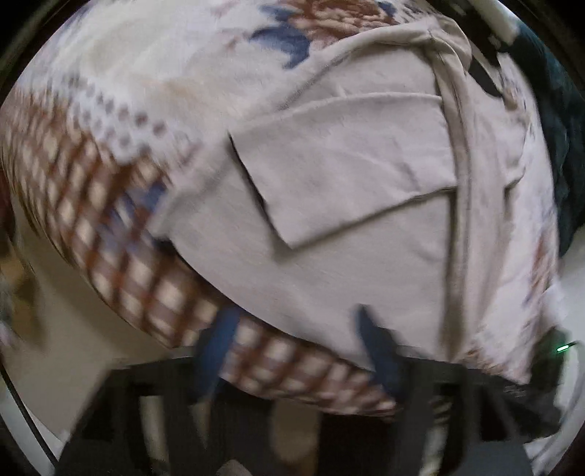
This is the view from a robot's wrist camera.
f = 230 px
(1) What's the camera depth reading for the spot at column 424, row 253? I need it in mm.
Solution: 173 mm
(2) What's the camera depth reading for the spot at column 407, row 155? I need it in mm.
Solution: 156 mm
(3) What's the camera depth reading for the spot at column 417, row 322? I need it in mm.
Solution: 177 mm
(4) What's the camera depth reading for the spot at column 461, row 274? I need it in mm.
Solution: 170 mm
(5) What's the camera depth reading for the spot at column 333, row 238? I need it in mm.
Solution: 157 mm
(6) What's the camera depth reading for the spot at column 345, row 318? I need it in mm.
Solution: 163 mm
